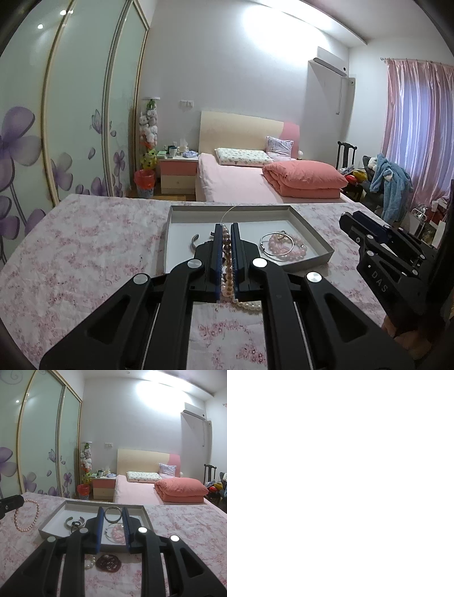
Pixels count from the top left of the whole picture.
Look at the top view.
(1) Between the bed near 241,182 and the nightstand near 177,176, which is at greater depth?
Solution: the nightstand
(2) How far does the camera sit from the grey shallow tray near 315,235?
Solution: 0.36 m
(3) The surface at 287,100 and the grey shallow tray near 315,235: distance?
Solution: 2.48 m
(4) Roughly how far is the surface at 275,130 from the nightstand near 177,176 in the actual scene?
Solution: 1.49 m
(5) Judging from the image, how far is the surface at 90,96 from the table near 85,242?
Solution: 1.21 m
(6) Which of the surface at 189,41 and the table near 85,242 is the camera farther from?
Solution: the surface at 189,41
